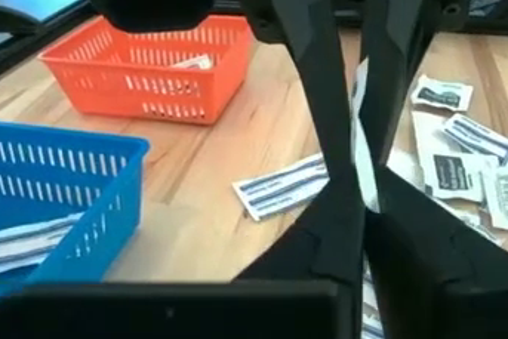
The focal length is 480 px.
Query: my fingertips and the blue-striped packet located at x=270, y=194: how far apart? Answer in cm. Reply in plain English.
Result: Distance from the fingertips to the blue-striped packet located at x=270, y=194: 22.2 cm.
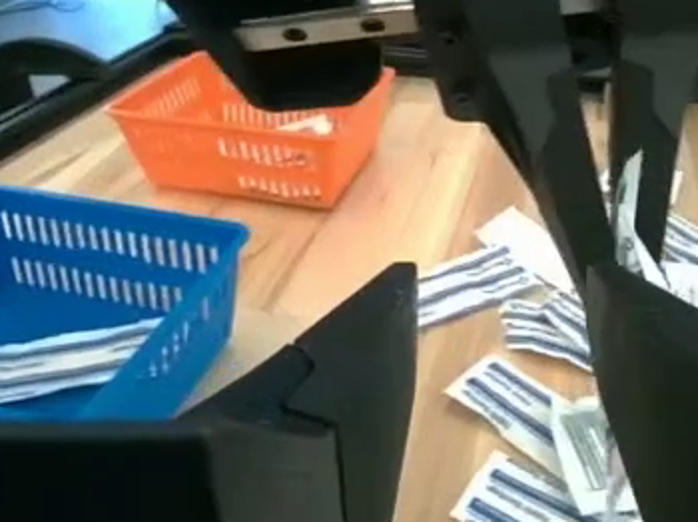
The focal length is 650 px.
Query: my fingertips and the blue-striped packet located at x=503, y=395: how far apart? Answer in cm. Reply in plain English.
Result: Distance from the fingertips to the blue-striped packet located at x=503, y=395: 18.1 cm.
